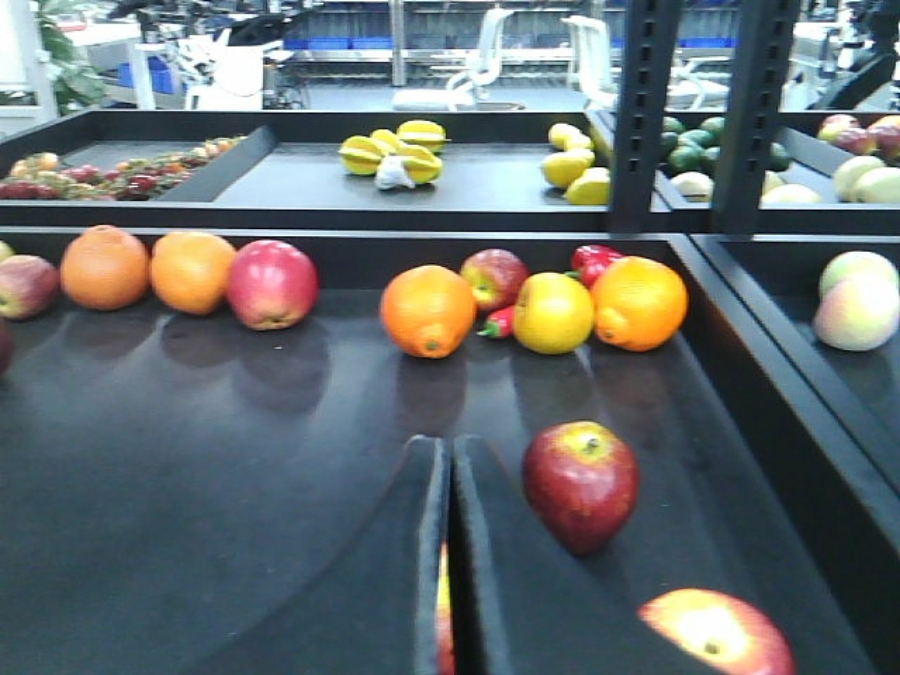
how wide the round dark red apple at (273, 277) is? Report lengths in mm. Around 95 millimetres.
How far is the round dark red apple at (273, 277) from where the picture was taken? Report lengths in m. Around 0.736 metres.
